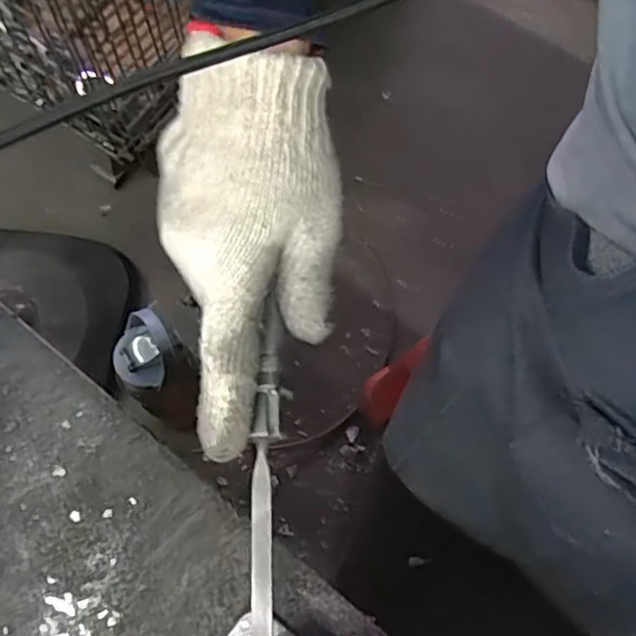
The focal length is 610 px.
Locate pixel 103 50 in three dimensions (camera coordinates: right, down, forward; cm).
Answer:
(-35.9, -44.6, 101.5)

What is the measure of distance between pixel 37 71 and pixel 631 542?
50.33 inches

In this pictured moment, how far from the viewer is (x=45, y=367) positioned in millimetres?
337

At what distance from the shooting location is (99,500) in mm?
316

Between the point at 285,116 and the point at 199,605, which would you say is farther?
the point at 199,605

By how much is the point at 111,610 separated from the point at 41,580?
0.126ft

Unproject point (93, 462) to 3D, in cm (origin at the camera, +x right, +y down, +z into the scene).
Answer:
(-11.9, 7.7, 32.2)

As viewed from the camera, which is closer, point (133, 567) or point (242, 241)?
point (242, 241)

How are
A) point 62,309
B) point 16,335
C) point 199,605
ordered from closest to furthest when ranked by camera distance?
point 199,605 → point 16,335 → point 62,309

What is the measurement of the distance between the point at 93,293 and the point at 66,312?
7.3cm

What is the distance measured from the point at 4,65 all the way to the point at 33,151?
174mm

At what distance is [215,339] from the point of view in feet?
0.903

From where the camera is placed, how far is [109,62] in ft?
3.441

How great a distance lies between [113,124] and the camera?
1.183 m

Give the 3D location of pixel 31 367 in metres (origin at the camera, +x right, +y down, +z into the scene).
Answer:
(-0.159, 0.028, 0.337)

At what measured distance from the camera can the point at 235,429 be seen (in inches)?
11.03

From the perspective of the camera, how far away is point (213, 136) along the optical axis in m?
0.277

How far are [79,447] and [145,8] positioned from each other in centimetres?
95.6

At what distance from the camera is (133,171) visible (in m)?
1.330

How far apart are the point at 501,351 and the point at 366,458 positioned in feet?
2.304

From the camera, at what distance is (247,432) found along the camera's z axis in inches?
11.16

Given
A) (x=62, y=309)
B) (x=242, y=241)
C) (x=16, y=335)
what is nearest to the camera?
(x=242, y=241)

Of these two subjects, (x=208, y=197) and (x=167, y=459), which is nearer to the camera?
(x=208, y=197)
